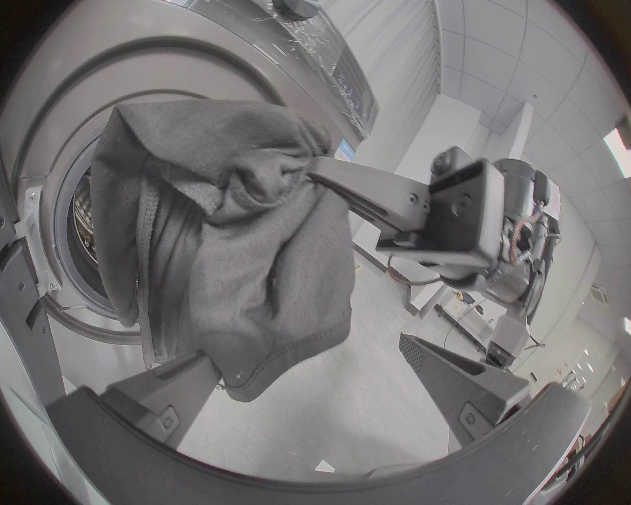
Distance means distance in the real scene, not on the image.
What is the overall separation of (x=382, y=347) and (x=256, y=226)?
3.882 feet

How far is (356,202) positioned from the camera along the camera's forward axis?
0.10 meters

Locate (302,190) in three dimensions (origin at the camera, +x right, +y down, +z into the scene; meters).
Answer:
(-0.007, -0.035, 0.093)

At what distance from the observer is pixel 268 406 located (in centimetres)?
42.2

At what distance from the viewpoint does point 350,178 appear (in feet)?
0.30

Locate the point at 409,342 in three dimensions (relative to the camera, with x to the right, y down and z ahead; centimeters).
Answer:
(5.8, 5.6, 8.9)

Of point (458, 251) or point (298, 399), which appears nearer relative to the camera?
point (458, 251)

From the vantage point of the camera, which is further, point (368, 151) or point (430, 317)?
point (430, 317)

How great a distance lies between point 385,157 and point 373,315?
162.7 centimetres

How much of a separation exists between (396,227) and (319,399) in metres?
0.71

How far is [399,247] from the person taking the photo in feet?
0.38

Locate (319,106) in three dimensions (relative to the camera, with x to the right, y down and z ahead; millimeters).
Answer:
(7, -219, 208)

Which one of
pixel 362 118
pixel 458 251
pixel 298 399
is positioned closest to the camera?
pixel 458 251

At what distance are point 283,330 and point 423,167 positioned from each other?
2.65 meters

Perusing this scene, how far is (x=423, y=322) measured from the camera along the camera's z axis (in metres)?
1.62

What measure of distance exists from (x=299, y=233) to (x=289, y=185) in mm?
27

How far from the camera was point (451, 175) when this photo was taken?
0.08 meters

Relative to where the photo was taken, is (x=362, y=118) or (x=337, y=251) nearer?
(x=337, y=251)

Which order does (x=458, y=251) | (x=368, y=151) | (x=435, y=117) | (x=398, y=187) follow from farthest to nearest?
(x=435, y=117), (x=368, y=151), (x=398, y=187), (x=458, y=251)

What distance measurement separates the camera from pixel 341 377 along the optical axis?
65.3 centimetres

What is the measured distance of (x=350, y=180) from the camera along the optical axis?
91 millimetres

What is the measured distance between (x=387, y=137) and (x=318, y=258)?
1892 millimetres

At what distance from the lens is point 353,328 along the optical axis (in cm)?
99.9
